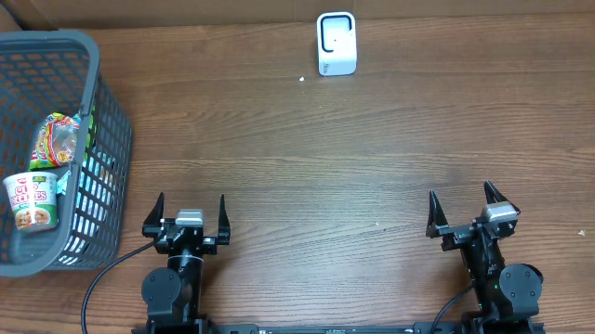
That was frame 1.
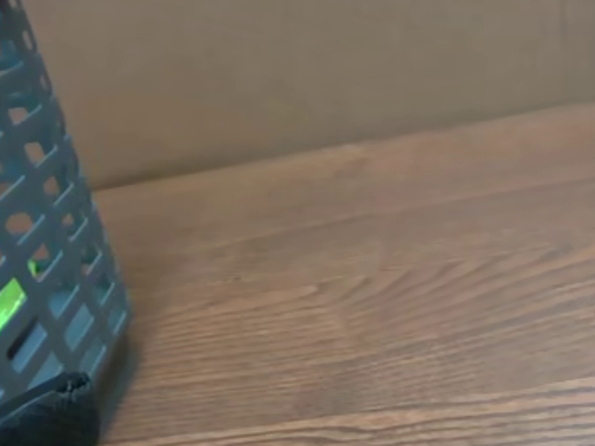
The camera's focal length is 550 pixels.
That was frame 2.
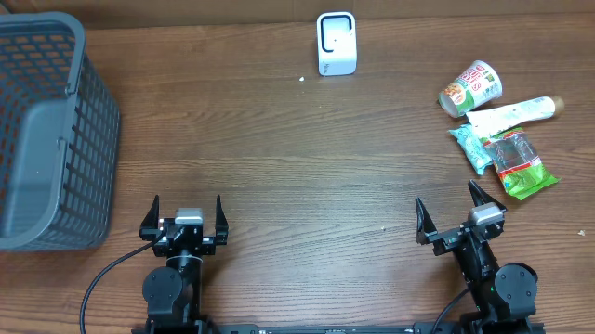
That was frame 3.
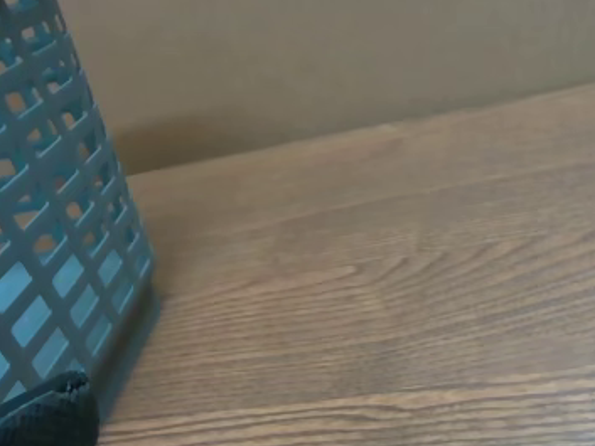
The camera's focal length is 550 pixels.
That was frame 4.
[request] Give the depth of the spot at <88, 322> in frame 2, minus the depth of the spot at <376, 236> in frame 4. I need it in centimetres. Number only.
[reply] -9.9
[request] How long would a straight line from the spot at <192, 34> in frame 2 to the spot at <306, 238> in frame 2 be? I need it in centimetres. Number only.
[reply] 27.6
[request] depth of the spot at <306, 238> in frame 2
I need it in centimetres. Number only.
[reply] 47.4
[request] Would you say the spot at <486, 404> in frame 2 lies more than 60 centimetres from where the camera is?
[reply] no
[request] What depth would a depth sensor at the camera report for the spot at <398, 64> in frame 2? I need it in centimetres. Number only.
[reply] 57.9
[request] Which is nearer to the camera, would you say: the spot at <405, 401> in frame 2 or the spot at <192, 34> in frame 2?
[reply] spot at <405, 401> in frame 2
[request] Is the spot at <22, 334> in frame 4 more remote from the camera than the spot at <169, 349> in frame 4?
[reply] no
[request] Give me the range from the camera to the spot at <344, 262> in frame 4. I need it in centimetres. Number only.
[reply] 41.5
